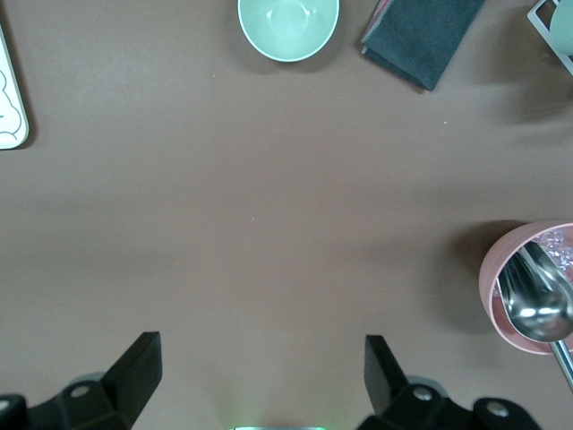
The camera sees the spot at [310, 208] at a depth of 52.9 centimetres.
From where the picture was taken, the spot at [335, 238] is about 54.2 centimetres away.
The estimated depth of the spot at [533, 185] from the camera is 51.5 centimetres.
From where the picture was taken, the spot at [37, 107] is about 49.1 centimetres away.
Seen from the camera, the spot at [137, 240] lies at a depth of 54.6 centimetres.
